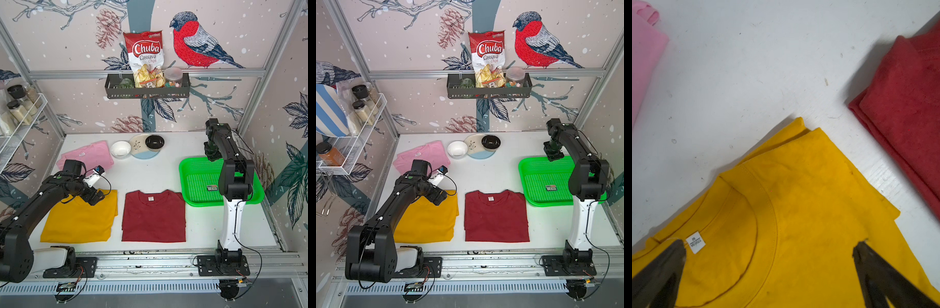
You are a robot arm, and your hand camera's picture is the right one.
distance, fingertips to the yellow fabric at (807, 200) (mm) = 79
